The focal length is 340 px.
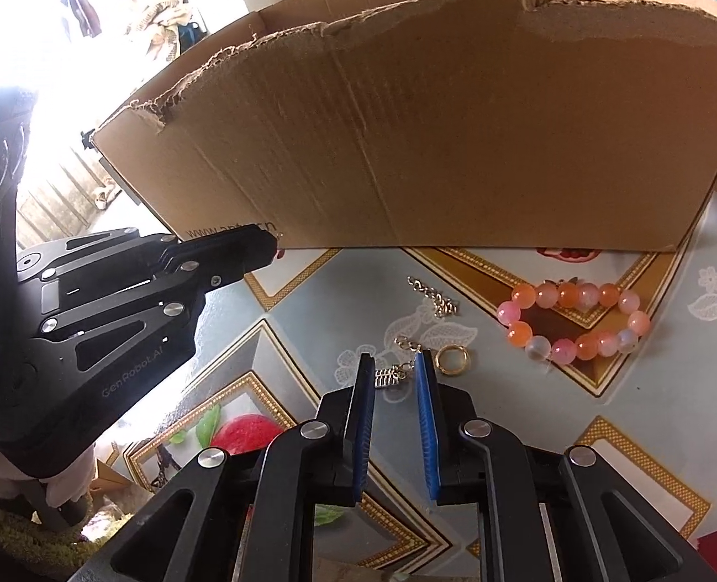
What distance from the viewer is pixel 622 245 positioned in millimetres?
106

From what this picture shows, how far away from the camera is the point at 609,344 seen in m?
0.10

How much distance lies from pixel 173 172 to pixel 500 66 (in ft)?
0.48

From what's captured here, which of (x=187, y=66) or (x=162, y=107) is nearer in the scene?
(x=162, y=107)

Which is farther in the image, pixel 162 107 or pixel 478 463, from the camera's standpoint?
pixel 162 107

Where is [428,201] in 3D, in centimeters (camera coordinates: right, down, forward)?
(2.6, -3.3, 12.0)

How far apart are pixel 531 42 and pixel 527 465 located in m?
0.10

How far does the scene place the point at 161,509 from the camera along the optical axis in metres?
0.05

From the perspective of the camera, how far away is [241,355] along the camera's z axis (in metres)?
0.16

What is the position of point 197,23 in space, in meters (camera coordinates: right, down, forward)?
(-1.032, -1.564, 1.381)

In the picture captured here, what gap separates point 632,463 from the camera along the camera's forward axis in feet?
0.25

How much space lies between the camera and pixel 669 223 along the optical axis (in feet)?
0.28

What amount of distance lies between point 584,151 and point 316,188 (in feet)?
0.32

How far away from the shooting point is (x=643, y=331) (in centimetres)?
9.2

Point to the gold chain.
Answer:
(390,377)

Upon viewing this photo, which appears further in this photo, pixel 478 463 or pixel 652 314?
pixel 652 314

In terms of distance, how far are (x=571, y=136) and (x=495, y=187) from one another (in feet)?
0.11

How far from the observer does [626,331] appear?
3.70 inches
